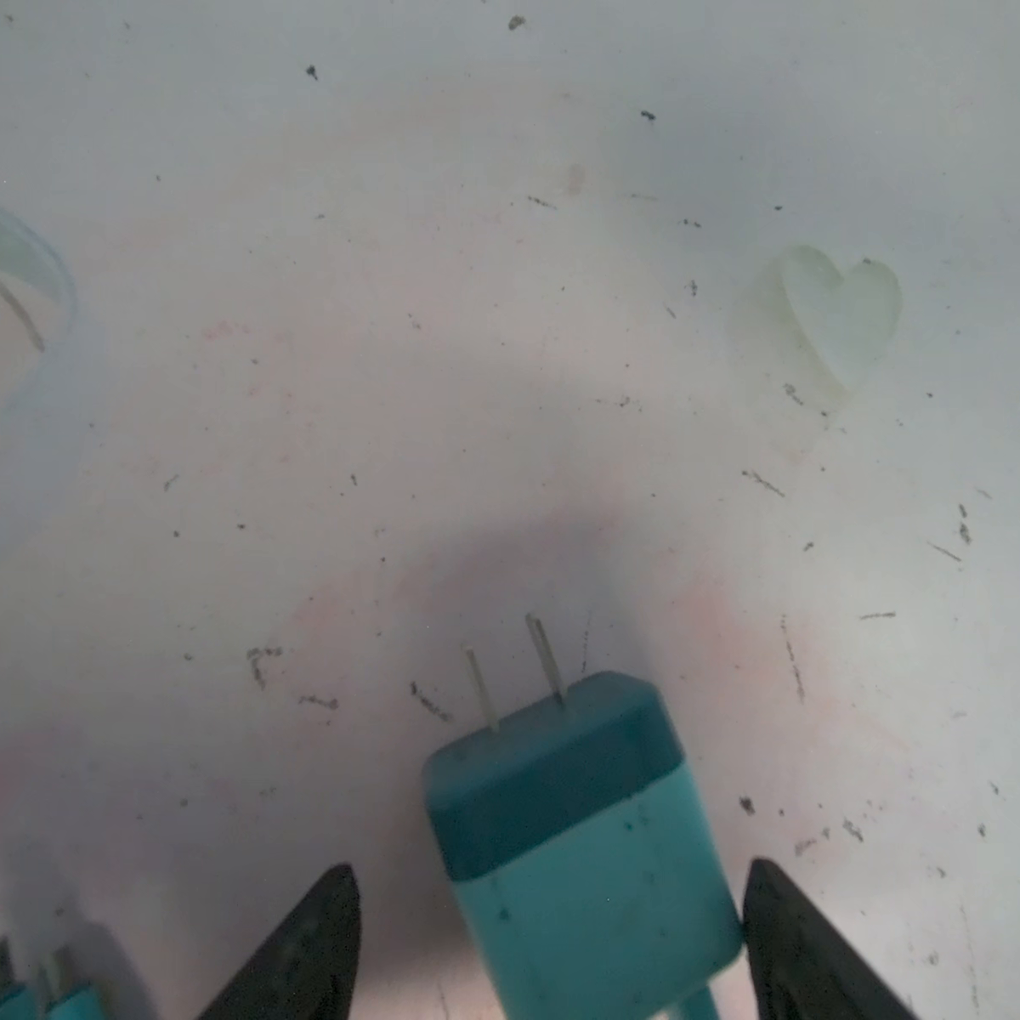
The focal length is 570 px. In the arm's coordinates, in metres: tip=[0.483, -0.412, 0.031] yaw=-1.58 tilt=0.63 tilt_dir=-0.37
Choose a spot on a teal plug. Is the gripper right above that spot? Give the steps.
Teal plug: at (582, 821)
Where the gripper would land: (541, 889)
Error right in the image ≈ 0.004 m
Error up in the image ≈ 0.013 m
Image right, in the arm's axes = (cos(yaw), sin(yaw)) = (cos(-1.58), sin(-1.58)) = (-0.009, -1.000)
Image up, in the arm's axes = (-sin(yaw), cos(yaw)) = (1.000, -0.009)
Move = error right × image right + error up × image up = 0.004 × (-0.009, -1.000) + 0.013 × (1.000, -0.009) = (0.013, -0.004) m
Goal = tip + move = (0.483, -0.412) + (0.013, -0.004) = (0.496, -0.416) m
Length of the move = √(0.013² + (-0.004)²) = 0.014 m
Lined up (within 0.02 m)? 0.014 < 0.02, so yes
